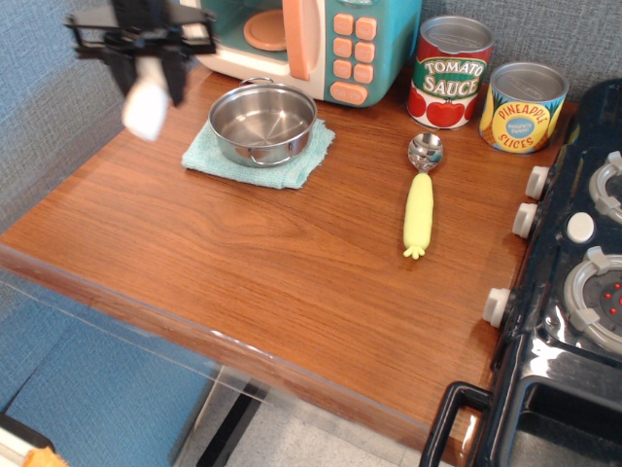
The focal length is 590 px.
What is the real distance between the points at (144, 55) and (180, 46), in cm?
3.1
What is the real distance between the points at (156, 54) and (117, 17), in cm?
3.9
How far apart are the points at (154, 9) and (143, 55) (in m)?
0.042
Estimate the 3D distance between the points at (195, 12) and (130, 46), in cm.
5.2
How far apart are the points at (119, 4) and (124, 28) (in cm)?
1.7
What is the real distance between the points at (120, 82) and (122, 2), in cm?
6.2
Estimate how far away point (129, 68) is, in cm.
42.6
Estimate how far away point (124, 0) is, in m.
0.383
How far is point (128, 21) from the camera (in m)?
0.395
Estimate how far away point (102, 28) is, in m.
0.400
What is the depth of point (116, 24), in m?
0.400
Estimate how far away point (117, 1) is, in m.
0.383
